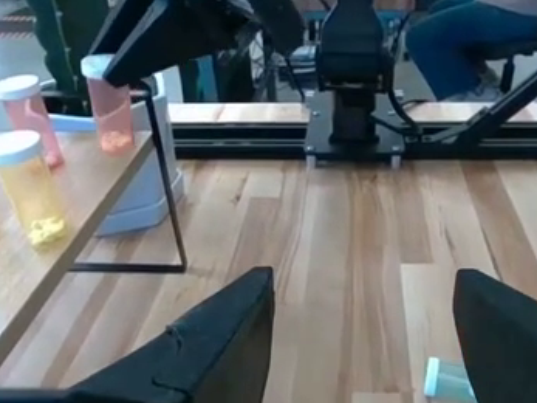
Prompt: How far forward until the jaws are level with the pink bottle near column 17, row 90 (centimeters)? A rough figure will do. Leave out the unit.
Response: 23

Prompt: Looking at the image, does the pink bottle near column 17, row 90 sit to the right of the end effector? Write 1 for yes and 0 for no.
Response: 0

